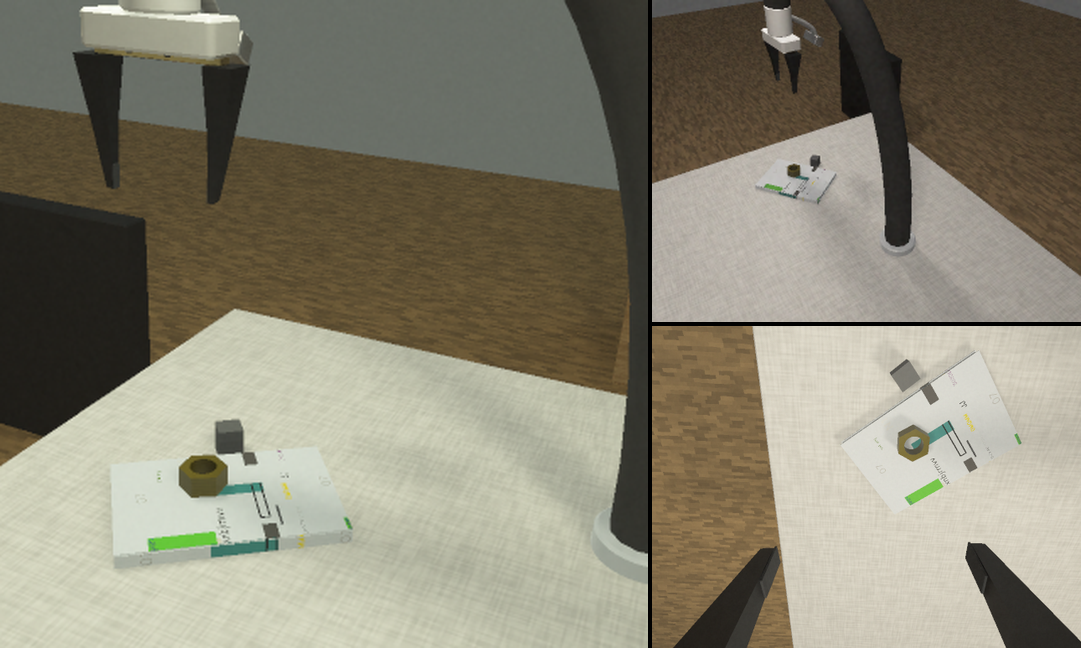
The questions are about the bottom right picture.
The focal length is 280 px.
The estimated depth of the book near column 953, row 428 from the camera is 37 cm.
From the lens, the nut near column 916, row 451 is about 37 cm away.
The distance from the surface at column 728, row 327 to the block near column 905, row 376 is 91 cm.
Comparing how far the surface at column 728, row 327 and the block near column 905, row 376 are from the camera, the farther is the surface at column 728, row 327.
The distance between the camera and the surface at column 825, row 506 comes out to 44 cm.
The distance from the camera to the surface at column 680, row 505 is 130 cm.
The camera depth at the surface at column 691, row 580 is 153 cm.
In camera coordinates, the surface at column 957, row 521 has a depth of 46 cm.
